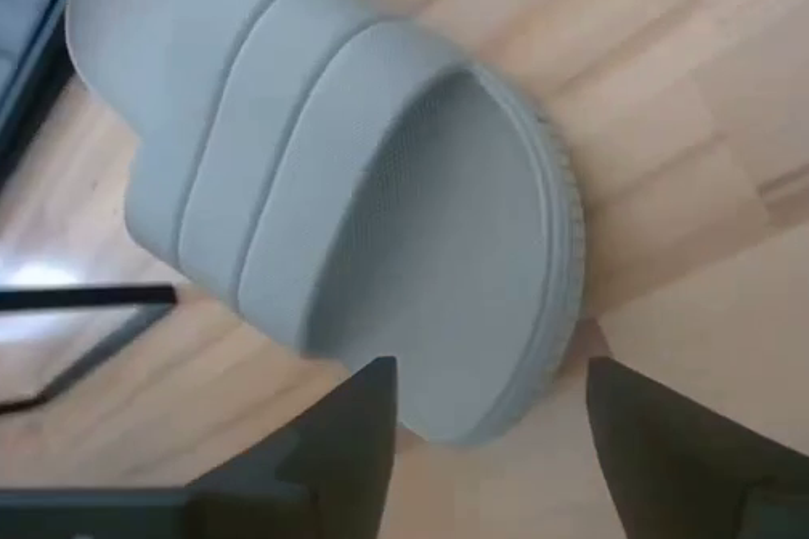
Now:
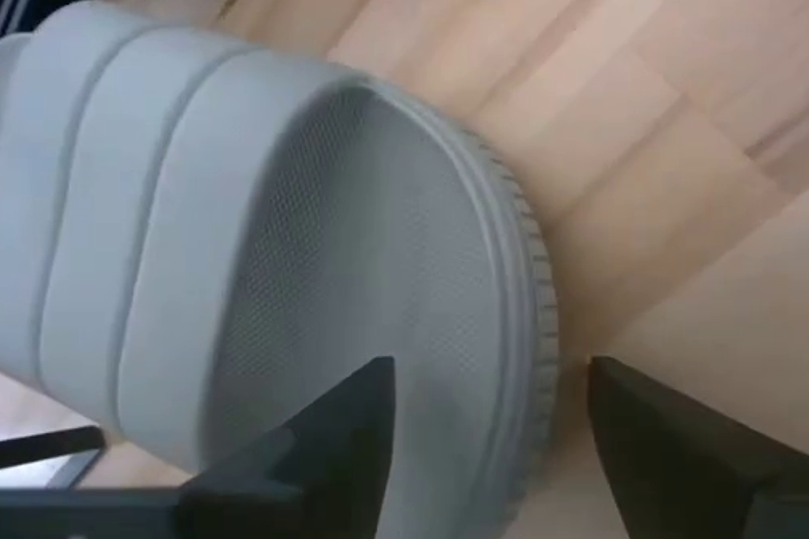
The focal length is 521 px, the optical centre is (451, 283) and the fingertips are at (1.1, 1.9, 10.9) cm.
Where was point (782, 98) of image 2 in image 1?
[795, 153]
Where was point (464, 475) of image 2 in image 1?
[488, 396]
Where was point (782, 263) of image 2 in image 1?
[760, 279]
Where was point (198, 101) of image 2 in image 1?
[335, 65]
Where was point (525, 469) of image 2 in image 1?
[537, 391]
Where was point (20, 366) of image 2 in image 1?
[162, 241]
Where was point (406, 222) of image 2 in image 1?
[483, 191]
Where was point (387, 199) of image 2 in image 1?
[471, 169]
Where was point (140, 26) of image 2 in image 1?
out of view
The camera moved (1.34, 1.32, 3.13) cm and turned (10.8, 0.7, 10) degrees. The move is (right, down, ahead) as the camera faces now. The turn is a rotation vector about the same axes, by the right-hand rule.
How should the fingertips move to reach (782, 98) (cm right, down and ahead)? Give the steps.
Same point in image 1: (795, 153)
Lens distortion: small
Corrected for the turn = (795, 153) rotated by (-10.8, -0.7, -10) degrees = (755, 200)
Disparity in y = 200 - 98 = 102 px
Pixels from centre = 200 - 283 = -83 px
Depth = (focal length * move down - pixels from centre * move ahead) / disparity = (521 * 1.32 - (-83) * 3.13) / 102 = (687.72 - (-259.79)) / 102 = 947.51 / 102 = 9.3 cm
Right of the camera = (x - centre x) * depth / focal length = (782 - 451) * 9.3 / 521 = 5.9 cm
Down from the camera = (y - centre y) * depth / focal length = (98 - 283) * 9.3 / 521 = -3.3 cm
From the fingertips = (right, down, depth) - fingertips = (5.9, -3.3, 9.3) - (1.1, 1.9, 10.9) = (4.8, -5.2, -1.6) cm
Between the fingers? no
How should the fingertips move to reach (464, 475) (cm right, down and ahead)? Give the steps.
Same point in image 1: (488, 396)
Lens distortion: small
Corrected for the turn = (488, 396) rotated by (-10.8, -0.7, -10) degrees = (513, 496)
Disparity in x = 513 - 464 = 49 px
Pixels from centre = 513 - 451 = 62 px
Depth = (focal length * move right - pixels from centre * move ahead) / disparity = (521 * 1.34 - 62 * 3.13) / 49 = (698.14 - 194.06) / 49 = 504.08 / 49 = 10.3 cm
Right of the camera = (x - centre x) * depth / focal length = (464 - 451) * 10.3 / 521 = 0.3 cm
Down from the camera = (y - centre y) * depth / focal length = (475 - 283) * 10.3 / 521 = 3.8 cm
From the fingertips = (right, down, depth) - fingertips = (0.3, 3.8, 10.3) - (1.1, 1.9, 10.9) = (-0.8, 1.9, -0.6) cm
Between the fingers? maybe
